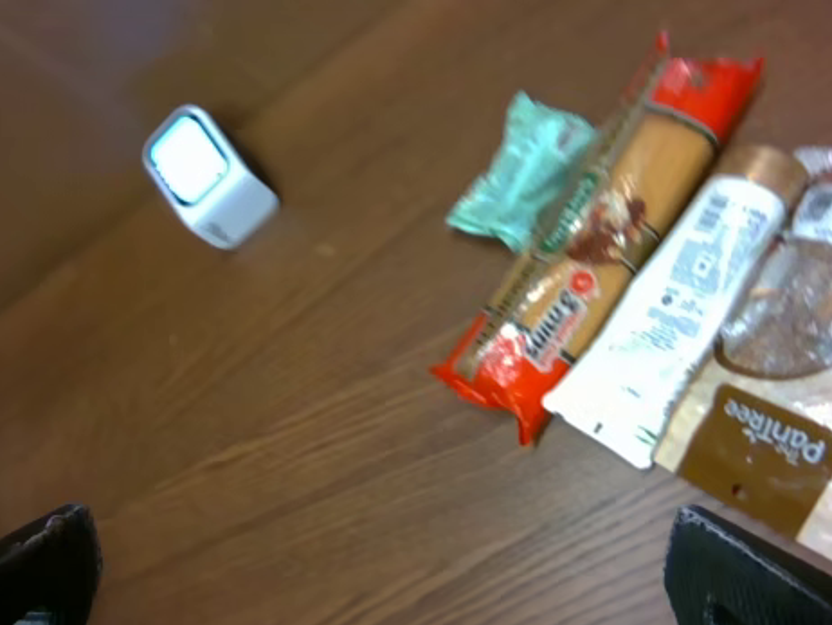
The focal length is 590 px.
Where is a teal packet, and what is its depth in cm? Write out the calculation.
Position in the image: (548, 135)
Edge pixels: (488, 234), (557, 110)
Size in the image = sqrt((557 - 488)^2 + (234 - 110)^2) = 142 px
Real size ≈ 11.7 cm
Depth = focal length * real size / size in the image = 590 * 11.7 / 142 = 48.6 cm
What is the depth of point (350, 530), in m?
0.478
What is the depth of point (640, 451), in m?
0.371
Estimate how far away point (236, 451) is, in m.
0.562
